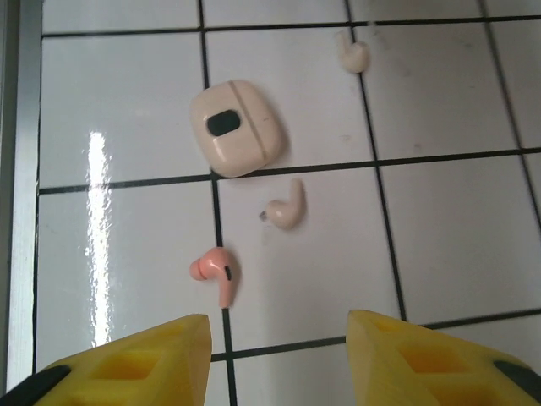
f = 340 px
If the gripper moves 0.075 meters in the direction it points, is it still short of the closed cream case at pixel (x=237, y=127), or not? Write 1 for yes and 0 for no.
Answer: 1
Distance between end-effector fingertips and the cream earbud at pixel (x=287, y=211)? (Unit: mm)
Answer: 103 millimeters
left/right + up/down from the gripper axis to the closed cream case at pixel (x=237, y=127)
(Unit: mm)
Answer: left: 20 millimeters, up: 30 millimeters
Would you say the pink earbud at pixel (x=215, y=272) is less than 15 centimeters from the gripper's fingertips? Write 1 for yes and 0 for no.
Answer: 1
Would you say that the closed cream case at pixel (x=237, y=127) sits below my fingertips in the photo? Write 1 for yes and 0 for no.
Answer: 0
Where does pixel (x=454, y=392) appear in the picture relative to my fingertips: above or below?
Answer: below
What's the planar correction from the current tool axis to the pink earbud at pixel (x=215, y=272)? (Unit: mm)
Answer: left: 31 millimeters, down: 38 millimeters
